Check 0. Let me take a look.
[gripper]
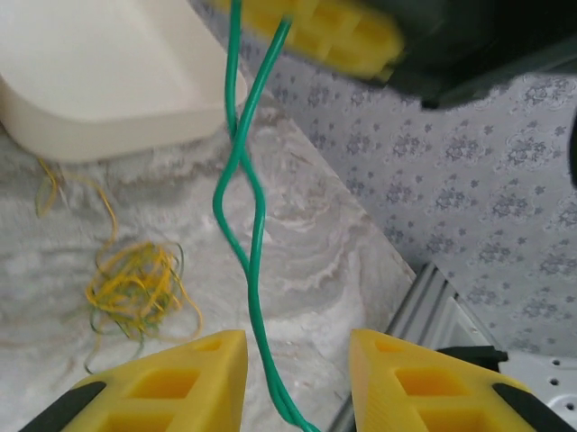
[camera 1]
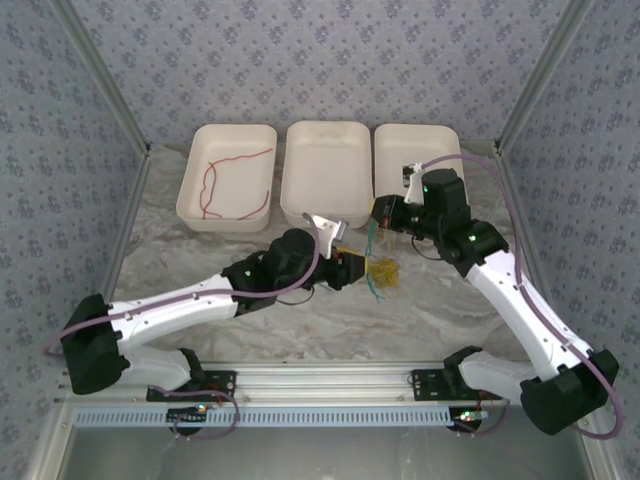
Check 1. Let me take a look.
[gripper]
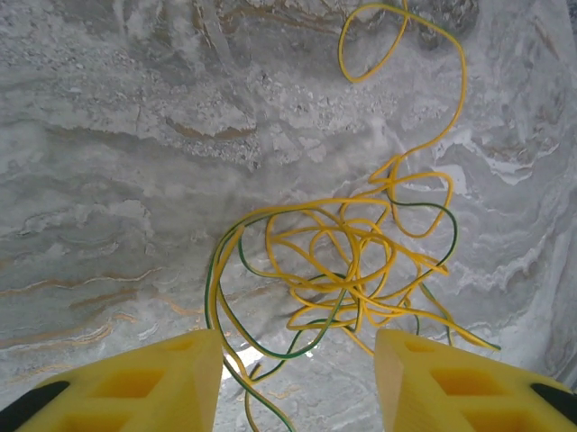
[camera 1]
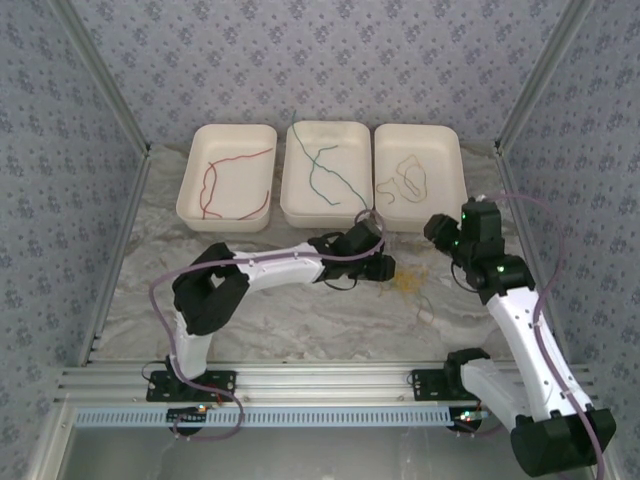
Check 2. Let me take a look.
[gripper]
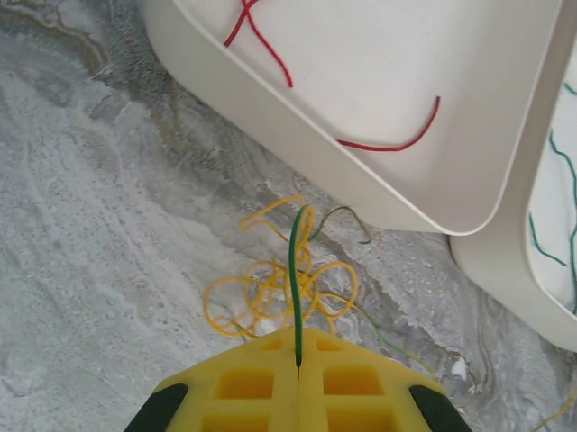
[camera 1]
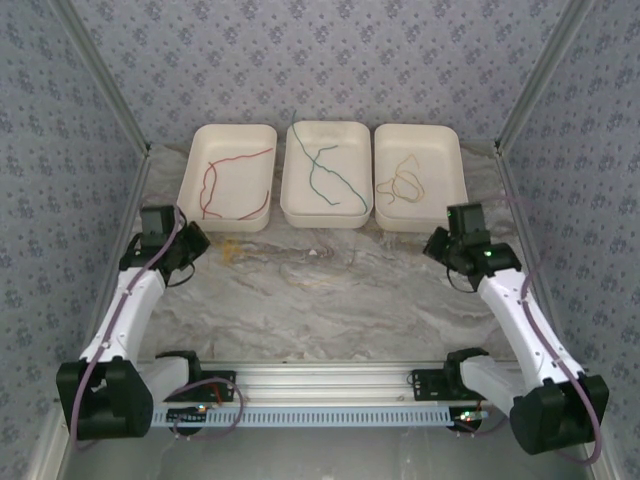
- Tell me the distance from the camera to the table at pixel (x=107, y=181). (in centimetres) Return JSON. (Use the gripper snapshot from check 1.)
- {"estimate_cm": 13.2}
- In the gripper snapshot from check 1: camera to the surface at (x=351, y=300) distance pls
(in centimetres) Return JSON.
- {"estimate_cm": 18.7}
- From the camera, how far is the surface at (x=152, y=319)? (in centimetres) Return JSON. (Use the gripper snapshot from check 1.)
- {"estimate_cm": 13.9}
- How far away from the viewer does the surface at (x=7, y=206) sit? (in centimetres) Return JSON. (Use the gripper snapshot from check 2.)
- {"estimate_cm": 17.3}
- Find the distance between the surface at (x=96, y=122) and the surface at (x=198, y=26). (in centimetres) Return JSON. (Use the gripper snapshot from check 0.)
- {"estimate_cm": 24.0}
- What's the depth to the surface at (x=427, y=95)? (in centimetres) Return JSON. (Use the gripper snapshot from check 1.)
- {"estimate_cm": 22.5}
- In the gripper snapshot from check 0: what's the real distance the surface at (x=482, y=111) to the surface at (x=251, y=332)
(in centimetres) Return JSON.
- {"estimate_cm": 45.2}
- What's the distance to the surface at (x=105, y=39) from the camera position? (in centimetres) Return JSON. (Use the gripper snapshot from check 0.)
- {"estimate_cm": 44.4}
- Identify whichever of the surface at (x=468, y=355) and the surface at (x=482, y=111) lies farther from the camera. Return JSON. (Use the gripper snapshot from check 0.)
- {"estimate": "surface at (x=482, y=111)"}
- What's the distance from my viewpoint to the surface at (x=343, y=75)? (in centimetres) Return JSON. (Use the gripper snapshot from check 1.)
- {"estimate_cm": 19.1}
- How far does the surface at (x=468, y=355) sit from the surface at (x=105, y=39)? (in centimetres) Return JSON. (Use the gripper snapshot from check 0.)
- {"estimate_cm": 54.6}
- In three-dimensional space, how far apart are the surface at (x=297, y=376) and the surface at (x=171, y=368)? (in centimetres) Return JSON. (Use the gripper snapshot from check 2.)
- {"estimate_cm": 16.6}
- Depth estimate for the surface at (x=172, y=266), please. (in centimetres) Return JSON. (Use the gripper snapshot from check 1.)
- {"estimate_cm": 14.3}
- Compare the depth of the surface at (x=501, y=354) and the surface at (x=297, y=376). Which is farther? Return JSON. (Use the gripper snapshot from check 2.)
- {"estimate": "surface at (x=501, y=354)"}
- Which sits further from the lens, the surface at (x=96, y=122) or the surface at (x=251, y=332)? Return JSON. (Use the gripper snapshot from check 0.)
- {"estimate": "surface at (x=251, y=332)"}
